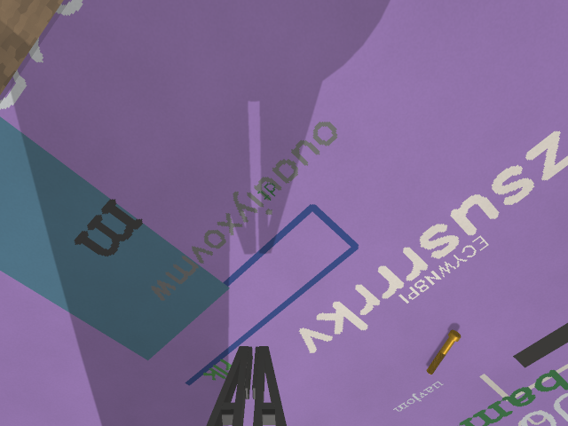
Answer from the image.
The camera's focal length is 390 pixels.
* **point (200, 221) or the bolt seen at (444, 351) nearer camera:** Point (200, 221).
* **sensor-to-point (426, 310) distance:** 16.1 cm.
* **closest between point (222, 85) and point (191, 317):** Point (222, 85).
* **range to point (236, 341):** 16.5 cm.
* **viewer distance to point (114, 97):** 12.0 cm.
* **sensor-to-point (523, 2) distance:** 11.2 cm.
